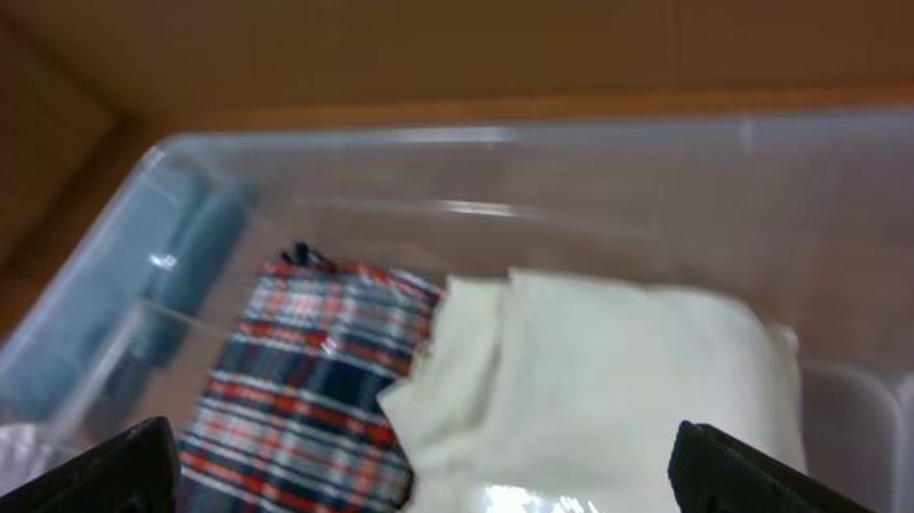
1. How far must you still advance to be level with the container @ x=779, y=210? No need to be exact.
8 cm
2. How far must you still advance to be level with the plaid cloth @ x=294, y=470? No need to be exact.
10 cm
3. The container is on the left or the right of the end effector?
right
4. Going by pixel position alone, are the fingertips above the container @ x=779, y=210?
no
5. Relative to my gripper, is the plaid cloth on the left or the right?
left
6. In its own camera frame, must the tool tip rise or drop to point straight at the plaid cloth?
down
